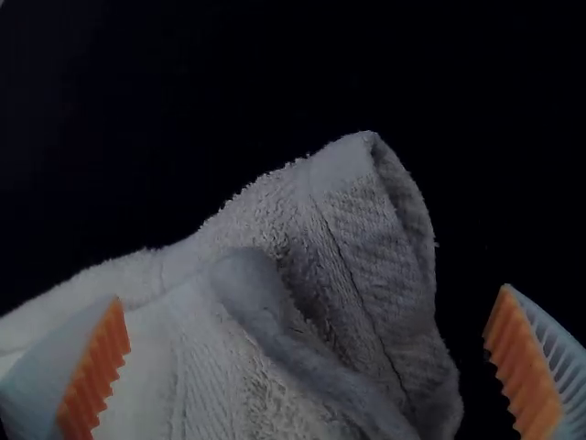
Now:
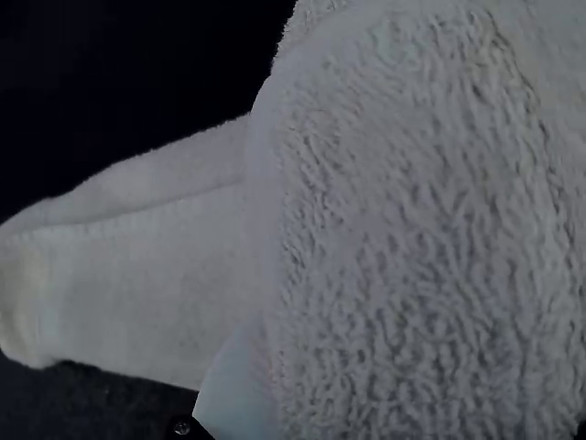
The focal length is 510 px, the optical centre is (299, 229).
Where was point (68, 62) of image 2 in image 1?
out of view
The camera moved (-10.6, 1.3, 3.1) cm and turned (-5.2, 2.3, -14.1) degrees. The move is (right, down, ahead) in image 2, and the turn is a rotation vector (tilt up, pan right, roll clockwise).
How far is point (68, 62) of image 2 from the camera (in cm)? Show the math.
In image 1: out of view, so can't triangulate
Depth ≈ 33.5 cm
